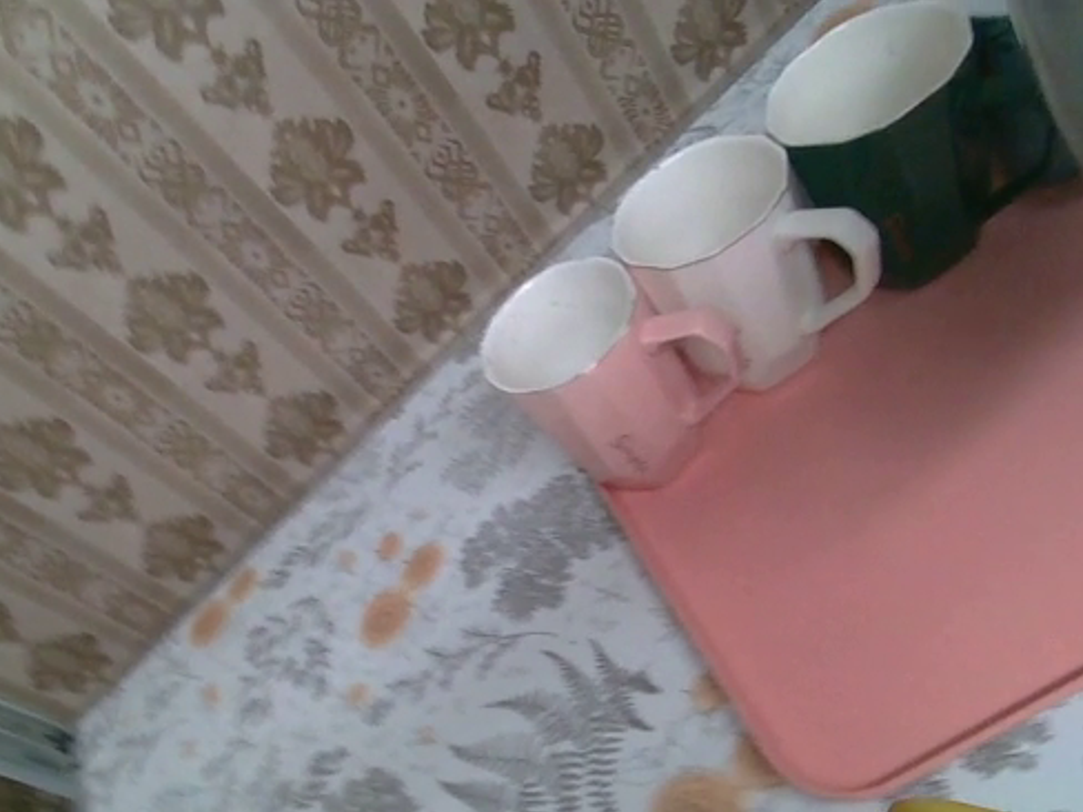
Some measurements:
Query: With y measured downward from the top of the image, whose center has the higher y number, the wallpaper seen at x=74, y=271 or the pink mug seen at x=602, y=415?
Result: the pink mug
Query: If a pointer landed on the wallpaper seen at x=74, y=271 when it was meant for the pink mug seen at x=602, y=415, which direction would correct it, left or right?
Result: right
